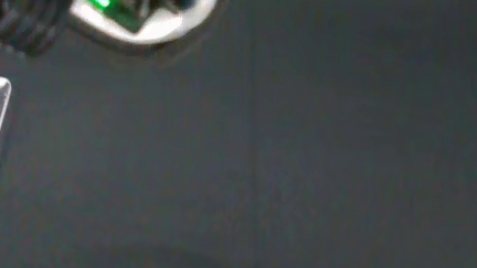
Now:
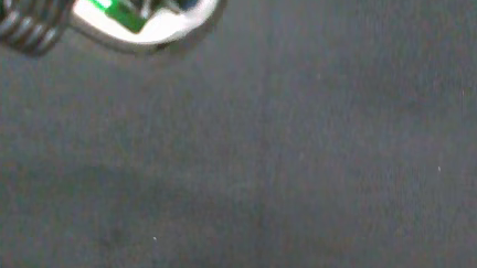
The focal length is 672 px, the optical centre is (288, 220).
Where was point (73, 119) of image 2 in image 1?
[151, 220]
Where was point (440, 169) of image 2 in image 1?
[357, 247]
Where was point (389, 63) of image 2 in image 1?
[326, 189]
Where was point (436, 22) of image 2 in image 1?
[351, 166]
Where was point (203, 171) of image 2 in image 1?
[226, 248]
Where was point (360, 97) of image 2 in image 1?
[311, 207]
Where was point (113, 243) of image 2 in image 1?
out of view
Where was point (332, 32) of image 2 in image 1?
[293, 171]
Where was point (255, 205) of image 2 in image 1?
[256, 267]
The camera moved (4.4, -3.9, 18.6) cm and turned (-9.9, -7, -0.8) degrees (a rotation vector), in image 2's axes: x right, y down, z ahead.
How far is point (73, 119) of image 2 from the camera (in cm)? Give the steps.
Match in image 1: (151, 220)
Lens distortion: small
Without the rotation = (151, 220) rotated by (9.9, 7, 0.8) degrees = (234, 102)
Disparity in x = 234 - 73 = 161 px
Pixels from centre = 234 - 288 = -54 px
Depth = (focal length * move right - pixels from centre * move ahead) / disparity = (672 * 4.4 - (-54) * 18.6) / 161 = (2956.8 - (-1004.4)) / 161 = 3961.2 / 161 = 24.6 cm
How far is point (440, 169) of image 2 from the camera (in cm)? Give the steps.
Match in image 1: (357, 247)
Lens distortion: small
Without the rotation = (357, 247) rotated by (9.9, 7, 0.8) degrees = (443, 131)
Disparity in y = 131 - 169 = -38 px
Pixels from centre = 131 - 220 = -89 px
Depth = (focal length * move down - pixels from centre * move ahead) / disparity = (672 * (-3.9) - (-89) * 18.6) / (-38) = (-2620.8 - (-1655.4)) / (-38) = -965.4 / (-38) = 25.4 cm
